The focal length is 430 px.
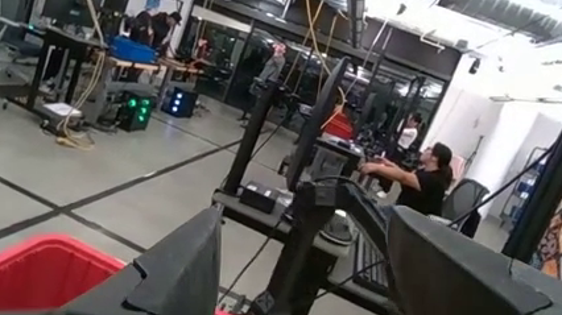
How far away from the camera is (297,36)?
5614 mm

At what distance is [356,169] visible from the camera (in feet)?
11.95

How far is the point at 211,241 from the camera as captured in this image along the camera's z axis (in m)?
0.09

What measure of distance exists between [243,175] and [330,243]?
14.27 inches

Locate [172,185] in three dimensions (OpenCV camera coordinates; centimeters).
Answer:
(-99.5, 25.1, 386.7)

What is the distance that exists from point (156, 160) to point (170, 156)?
0.849 ft

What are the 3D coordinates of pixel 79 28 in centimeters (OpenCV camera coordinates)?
(-201.3, -129.2, 414.2)

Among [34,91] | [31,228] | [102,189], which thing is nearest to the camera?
[31,228]

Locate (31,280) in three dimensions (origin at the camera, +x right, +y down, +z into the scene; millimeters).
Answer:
(-382, 188, 638)

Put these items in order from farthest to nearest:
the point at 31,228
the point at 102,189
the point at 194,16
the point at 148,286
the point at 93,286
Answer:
1. the point at 194,16
2. the point at 102,189
3. the point at 31,228
4. the point at 93,286
5. the point at 148,286

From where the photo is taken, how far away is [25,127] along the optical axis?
12.576 ft

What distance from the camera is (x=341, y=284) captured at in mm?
1259

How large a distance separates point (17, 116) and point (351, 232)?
3819 mm

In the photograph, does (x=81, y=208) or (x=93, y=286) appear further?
(x=81, y=208)

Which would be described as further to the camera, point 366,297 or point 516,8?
point 516,8

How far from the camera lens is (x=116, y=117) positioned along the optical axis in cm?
479.7

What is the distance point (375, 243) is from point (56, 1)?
4.28 m

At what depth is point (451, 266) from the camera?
0.08 metres

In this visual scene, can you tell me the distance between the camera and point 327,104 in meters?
1.34

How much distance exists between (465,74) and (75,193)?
4.49m

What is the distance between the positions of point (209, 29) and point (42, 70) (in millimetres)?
2277

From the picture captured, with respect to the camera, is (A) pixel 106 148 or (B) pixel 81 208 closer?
(B) pixel 81 208

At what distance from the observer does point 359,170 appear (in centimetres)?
359.5
